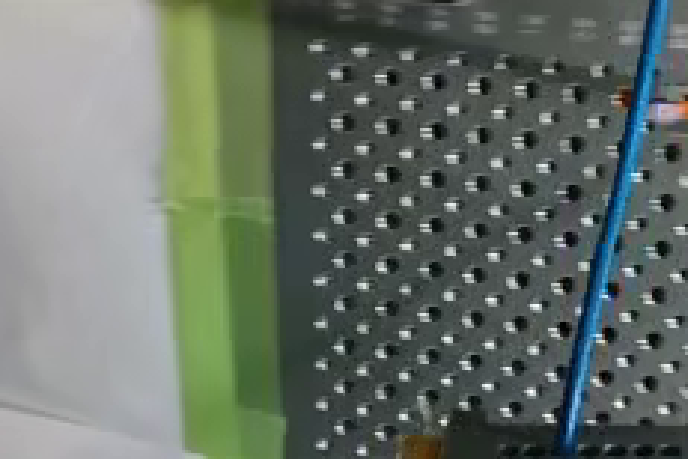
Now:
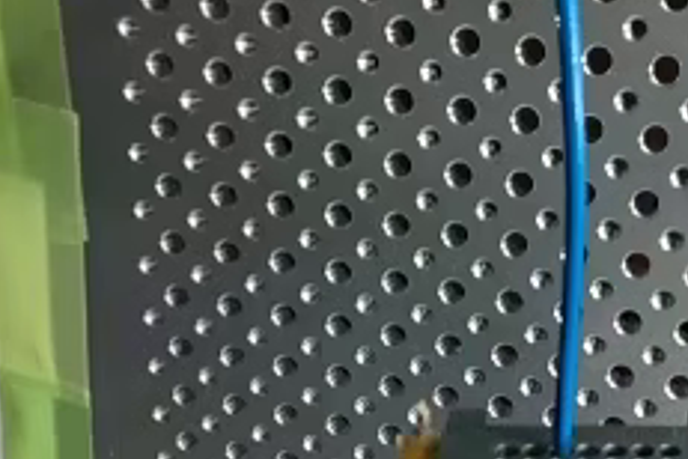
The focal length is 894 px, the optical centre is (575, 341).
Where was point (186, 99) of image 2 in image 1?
[361, 409]
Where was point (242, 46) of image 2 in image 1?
[404, 375]
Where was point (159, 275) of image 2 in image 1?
out of view
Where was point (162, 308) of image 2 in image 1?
out of view
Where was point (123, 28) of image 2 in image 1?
[321, 365]
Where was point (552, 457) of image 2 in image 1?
on the gripper
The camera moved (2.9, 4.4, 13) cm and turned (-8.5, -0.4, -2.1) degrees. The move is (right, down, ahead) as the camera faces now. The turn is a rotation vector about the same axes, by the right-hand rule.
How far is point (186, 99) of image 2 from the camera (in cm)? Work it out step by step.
Match in image 1: (361, 409)
Lens distortion: small
Corrected for the turn = (361, 409) rotated by (8.5, 0.4, 2.1) degrees = (368, 268)
Shift in x = 368 − 186 = 182 px
Pixels from centre = 368 − 575 = -207 px
Depth = (focal length × move right − pixels from centre × move ahead) ÷ shift = (894 × 2.9 − (-207) × 13) ÷ 182 = (2592.6 − (-2691)) ÷ 182 = 5283.6 ÷ 182 = 29.0 cm
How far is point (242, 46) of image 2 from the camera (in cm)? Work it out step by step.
Match in image 1: (404, 375)
Lens distortion: small
Corrected for the turn = (404, 375) rotated by (8.5, 0.4, 2.1) degrees = (411, 236)
Shift in y = 236 − 46 = 190 px
Pixels from centre = 236 − 341 = -105 px
Depth = (focal length × move down − pixels from centre × move ahead) ÷ shift = (894 × 4.4 − (-105) × 13) ÷ 190 = (3933.6 − (-1365)) ÷ 190 = 5298.6 ÷ 190 = 27.9 cm
